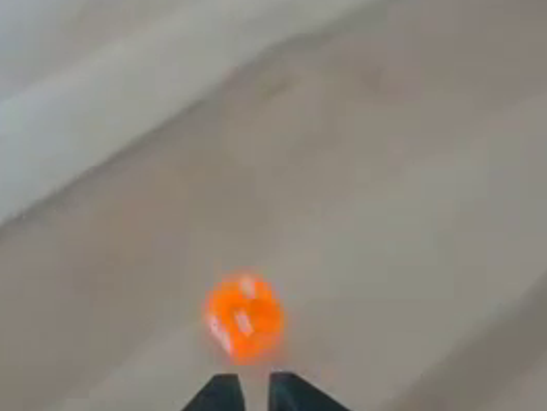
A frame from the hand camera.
The true width of the small orange die at x=245, y=316 is 0.017 metres.
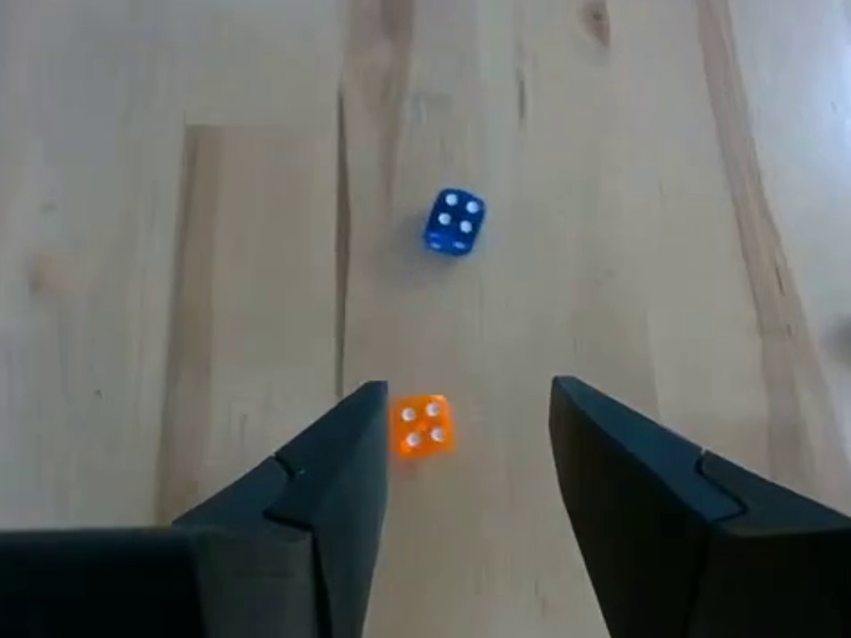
The true width of the small blue die at x=454, y=224 is 0.014 metres.
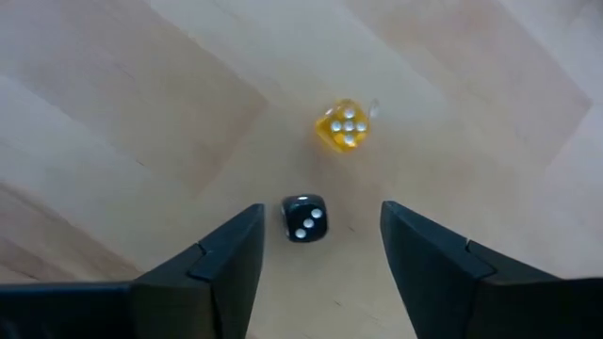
The true width of the yellow die at x=342, y=126 is 0.016 metres.
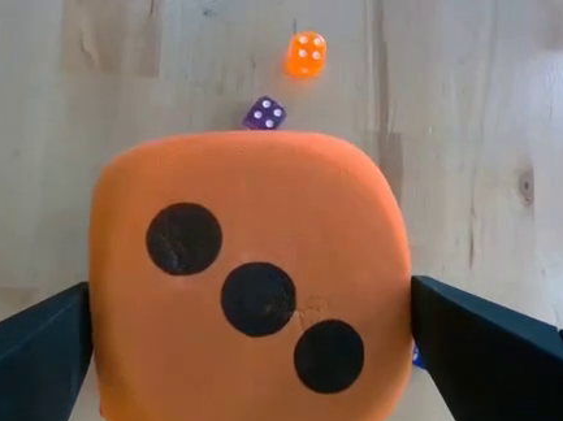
The true width of the orange die at x=307, y=47 is 0.016 metres.
